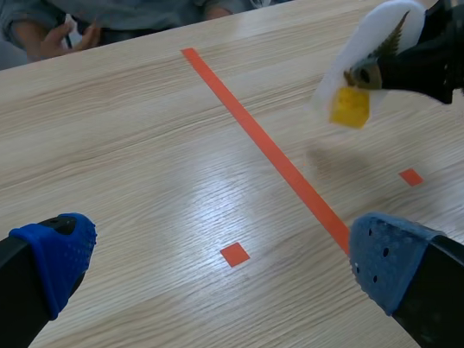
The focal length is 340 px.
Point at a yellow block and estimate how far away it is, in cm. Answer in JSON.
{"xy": [349, 104], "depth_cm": 33.0}
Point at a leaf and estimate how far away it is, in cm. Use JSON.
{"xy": [395, 35], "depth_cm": 28.8}
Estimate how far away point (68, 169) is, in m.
0.361
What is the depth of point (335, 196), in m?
0.342
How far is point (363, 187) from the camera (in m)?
0.348
